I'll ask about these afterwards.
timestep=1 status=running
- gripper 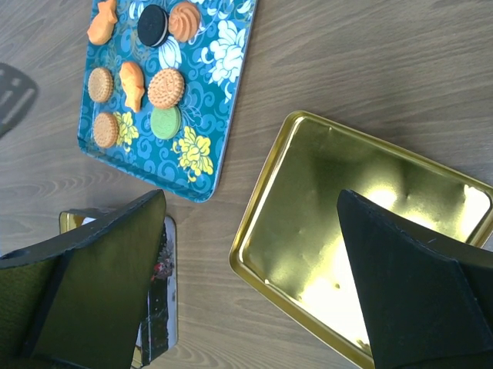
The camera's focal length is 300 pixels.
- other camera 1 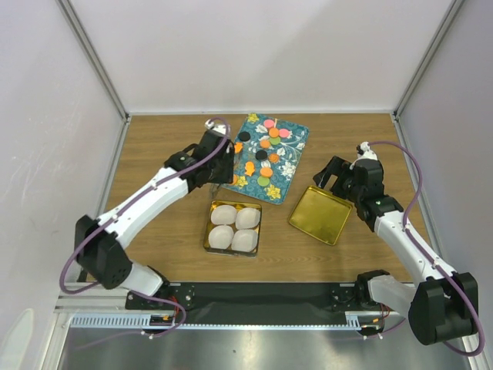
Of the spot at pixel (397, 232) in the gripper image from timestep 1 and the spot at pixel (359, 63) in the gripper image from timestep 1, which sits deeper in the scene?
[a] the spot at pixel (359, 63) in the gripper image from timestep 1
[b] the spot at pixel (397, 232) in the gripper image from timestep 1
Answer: [a]
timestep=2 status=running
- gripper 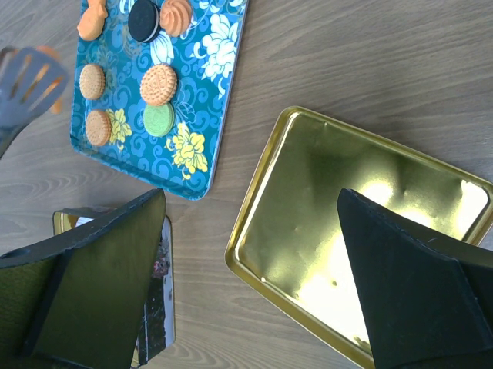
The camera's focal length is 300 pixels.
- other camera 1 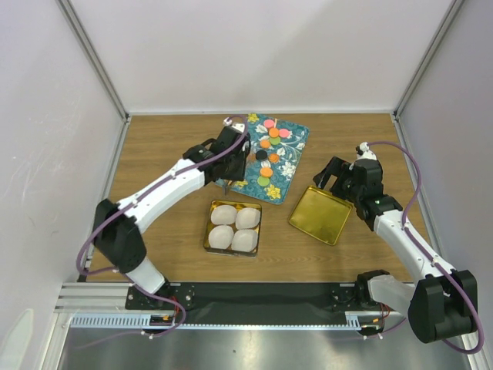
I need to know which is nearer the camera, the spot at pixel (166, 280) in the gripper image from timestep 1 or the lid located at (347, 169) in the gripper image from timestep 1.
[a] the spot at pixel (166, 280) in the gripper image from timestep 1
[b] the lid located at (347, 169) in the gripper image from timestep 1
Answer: [b]
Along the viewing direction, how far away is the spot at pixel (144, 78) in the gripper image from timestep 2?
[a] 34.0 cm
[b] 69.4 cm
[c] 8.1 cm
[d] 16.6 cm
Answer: [a]
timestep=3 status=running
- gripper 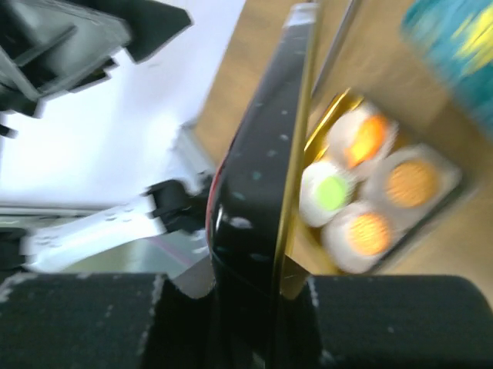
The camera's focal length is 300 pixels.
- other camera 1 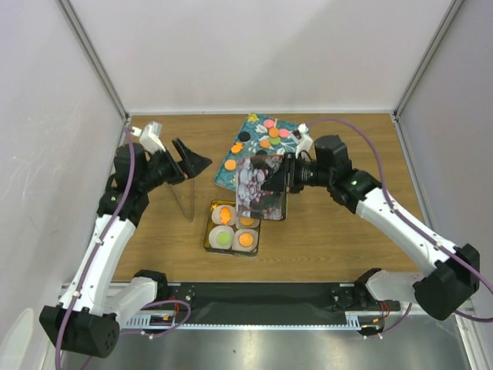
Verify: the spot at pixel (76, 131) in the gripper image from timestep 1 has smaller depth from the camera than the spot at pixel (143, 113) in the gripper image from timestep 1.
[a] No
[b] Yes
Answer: [a]
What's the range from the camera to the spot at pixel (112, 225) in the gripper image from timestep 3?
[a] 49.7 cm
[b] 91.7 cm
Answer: [a]
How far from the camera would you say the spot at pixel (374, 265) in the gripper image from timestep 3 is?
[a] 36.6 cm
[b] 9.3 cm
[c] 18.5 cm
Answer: [a]
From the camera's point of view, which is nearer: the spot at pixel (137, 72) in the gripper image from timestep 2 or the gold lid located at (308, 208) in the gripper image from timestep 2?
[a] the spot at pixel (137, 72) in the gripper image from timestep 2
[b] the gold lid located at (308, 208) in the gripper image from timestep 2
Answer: [b]
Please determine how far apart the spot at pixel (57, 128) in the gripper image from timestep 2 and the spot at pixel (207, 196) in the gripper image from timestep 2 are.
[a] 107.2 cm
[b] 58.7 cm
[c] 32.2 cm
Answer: [c]
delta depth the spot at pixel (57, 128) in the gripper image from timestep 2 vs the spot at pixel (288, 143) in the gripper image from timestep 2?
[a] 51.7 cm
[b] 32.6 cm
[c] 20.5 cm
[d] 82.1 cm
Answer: [c]
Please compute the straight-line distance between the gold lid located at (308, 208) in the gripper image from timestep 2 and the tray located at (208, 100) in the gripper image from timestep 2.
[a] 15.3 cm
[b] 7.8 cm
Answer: [a]
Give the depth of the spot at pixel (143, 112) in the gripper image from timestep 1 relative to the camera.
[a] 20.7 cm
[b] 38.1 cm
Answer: [b]
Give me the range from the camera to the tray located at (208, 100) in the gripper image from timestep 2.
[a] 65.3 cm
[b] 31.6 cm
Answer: [b]
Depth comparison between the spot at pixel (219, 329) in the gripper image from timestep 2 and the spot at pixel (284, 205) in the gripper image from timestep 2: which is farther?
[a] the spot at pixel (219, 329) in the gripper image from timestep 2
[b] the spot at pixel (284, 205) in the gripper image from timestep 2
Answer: [a]
